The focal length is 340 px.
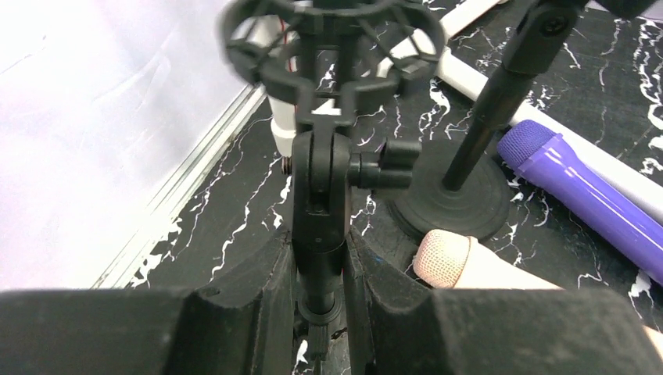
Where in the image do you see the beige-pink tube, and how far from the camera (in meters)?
(453,262), 0.239 meters

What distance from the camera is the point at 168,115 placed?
33.5 cm

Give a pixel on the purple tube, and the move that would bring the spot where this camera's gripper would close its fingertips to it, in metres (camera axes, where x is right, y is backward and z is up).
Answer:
(595, 196), offset (0.220, -0.120, 0.013)

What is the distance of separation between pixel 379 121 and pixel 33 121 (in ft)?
0.950

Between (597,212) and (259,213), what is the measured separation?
0.284 m

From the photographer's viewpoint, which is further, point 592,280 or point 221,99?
point 221,99

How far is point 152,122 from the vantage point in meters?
0.322

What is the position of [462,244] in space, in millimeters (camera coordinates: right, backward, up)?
(101, -248, -39)

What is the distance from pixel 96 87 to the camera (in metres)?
0.260

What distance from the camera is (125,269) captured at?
0.292m

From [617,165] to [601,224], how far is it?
0.062 m

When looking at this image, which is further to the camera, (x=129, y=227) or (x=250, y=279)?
(x=129, y=227)

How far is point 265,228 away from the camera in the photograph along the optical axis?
1.001 ft

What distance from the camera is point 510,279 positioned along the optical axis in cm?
23.2

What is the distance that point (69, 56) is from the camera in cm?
23.4

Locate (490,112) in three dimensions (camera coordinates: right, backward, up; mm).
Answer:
(101, -205, 48)

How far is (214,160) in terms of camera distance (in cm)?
34.4

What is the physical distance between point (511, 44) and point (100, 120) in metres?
0.298

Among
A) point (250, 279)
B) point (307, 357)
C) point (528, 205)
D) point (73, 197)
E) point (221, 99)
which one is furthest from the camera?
point (221, 99)

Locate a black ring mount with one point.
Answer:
[320, 180]
